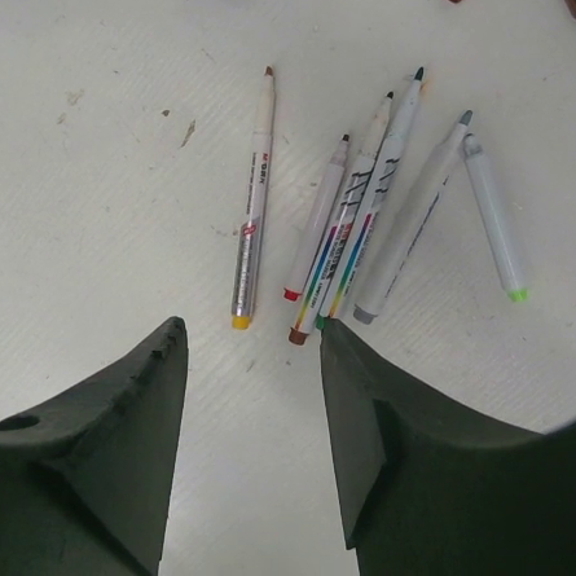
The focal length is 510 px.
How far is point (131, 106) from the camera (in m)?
0.267
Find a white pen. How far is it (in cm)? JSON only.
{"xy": [414, 214], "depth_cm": 24.0}
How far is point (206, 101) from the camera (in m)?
0.260
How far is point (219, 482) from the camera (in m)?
0.285
